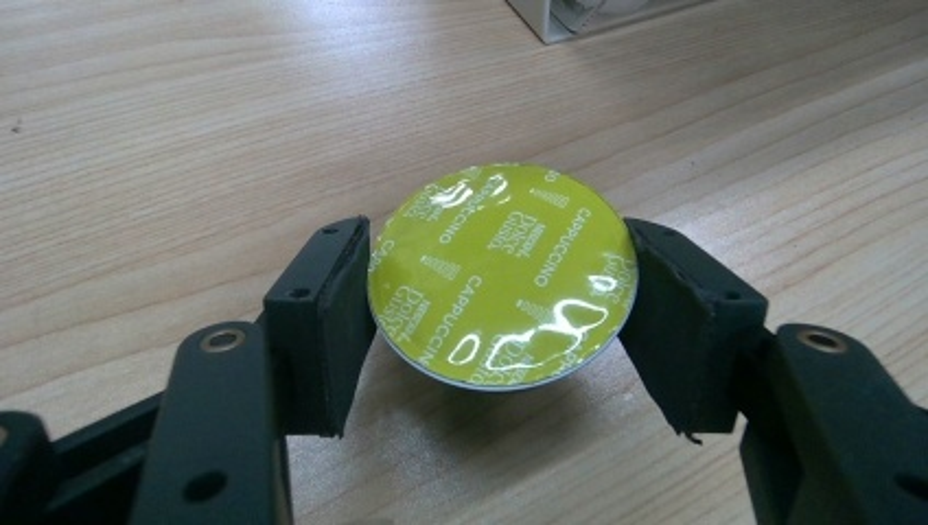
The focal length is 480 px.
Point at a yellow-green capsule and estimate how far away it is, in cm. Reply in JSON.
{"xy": [504, 272], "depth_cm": 8.8}
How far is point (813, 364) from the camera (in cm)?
6.3
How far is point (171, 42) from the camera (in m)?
0.177
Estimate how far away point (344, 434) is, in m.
0.112
